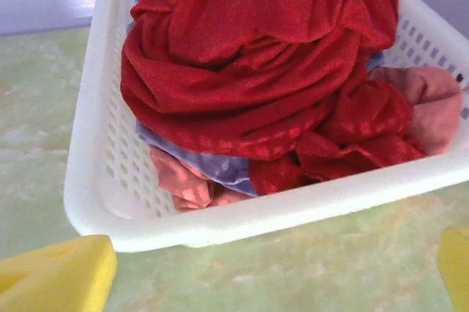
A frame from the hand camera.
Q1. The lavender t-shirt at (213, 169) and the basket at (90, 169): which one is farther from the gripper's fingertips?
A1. The lavender t-shirt

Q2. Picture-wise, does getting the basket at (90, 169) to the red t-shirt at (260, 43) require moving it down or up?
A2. Up

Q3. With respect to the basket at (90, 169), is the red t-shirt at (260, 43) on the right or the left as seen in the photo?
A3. Right

